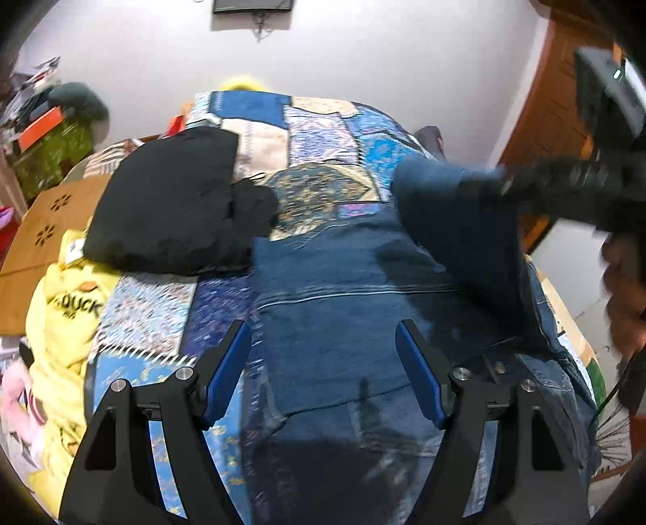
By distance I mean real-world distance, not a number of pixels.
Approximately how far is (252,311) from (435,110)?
1767 millimetres

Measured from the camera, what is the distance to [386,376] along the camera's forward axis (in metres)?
0.188

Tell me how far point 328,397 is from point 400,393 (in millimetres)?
60

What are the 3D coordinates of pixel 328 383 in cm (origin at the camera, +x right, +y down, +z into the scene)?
(0.4, 9.9, 18.3)

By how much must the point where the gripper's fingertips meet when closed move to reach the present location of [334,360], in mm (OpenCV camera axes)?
(9, 50, 69)

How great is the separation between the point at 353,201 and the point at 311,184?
0.264 ft

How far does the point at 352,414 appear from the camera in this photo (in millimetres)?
161

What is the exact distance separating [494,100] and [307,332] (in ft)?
7.146

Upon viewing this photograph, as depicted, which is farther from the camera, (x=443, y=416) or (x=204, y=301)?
(x=204, y=301)

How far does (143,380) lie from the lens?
7.20 inches

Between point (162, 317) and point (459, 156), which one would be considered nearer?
point (162, 317)

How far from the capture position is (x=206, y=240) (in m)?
0.273

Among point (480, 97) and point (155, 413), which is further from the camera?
point (480, 97)

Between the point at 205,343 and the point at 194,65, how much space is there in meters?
1.381

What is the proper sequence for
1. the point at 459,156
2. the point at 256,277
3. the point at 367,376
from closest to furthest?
the point at 367,376 → the point at 256,277 → the point at 459,156

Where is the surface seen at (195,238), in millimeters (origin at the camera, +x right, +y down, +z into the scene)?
(-153, -27, 269)

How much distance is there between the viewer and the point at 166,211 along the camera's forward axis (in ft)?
0.868

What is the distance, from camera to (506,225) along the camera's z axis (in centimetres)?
13.5

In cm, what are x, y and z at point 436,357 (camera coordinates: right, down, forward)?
(4.2, 3.6, 8.1)

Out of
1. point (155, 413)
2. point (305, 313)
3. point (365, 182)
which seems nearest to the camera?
point (155, 413)

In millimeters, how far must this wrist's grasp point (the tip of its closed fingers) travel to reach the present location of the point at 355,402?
88

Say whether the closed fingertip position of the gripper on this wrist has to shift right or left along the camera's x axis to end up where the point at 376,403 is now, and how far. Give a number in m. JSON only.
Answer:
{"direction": "right", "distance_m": 0.042}

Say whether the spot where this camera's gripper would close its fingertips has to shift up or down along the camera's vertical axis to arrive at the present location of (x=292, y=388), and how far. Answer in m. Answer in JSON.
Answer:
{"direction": "down", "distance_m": 0.066}

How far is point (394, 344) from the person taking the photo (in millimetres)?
212

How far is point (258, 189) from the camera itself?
36.6 centimetres

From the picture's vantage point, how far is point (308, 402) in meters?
0.168

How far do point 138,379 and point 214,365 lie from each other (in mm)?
204
